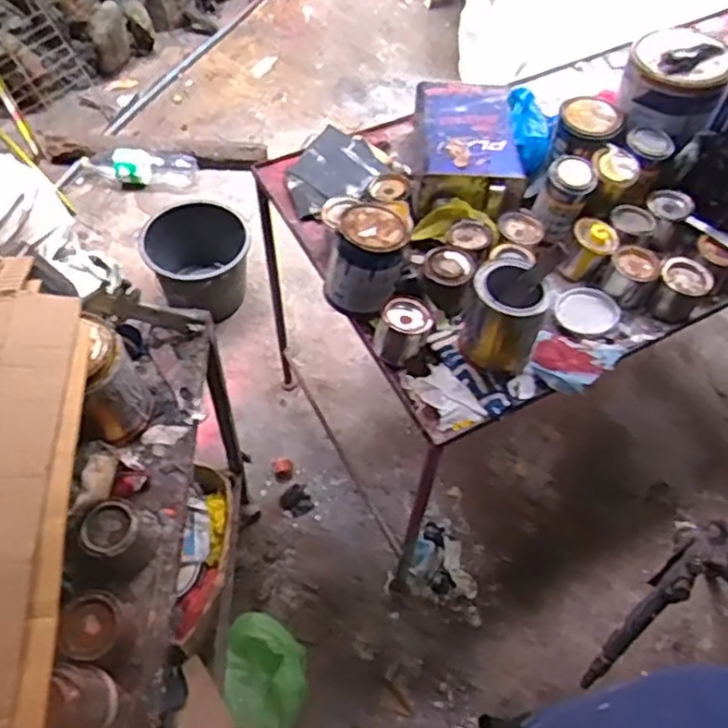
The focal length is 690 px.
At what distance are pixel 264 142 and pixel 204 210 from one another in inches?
19.42

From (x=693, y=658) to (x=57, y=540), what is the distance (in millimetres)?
1387

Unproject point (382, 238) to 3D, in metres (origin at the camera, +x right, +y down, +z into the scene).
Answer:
(0.025, -0.171, 0.945)

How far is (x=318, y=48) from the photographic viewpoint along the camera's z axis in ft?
7.957

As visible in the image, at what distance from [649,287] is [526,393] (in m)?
0.264

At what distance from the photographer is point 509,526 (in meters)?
1.588

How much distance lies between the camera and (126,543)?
0.752 meters

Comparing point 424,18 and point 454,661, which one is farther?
point 424,18

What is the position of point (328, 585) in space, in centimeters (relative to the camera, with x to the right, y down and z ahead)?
(-7.6, 47.4, 148.3)

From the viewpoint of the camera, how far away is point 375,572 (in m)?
1.496

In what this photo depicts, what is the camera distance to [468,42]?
229.5 cm

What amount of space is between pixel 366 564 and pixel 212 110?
1.489m

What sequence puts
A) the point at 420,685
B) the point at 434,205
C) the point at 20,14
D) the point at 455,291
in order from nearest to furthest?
the point at 455,291 < the point at 434,205 < the point at 420,685 < the point at 20,14

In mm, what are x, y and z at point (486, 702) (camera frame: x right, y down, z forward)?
(245, 679, 1388)

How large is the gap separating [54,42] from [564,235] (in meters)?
1.735

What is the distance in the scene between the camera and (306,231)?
3.701ft

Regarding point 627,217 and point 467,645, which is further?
point 467,645

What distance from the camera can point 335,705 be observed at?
4.458 ft

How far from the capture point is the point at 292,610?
56.96 inches

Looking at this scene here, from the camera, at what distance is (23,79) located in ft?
6.521

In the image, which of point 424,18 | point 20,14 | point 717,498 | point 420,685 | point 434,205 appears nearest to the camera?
point 434,205

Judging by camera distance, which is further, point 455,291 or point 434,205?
point 434,205

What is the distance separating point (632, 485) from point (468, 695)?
63.5cm
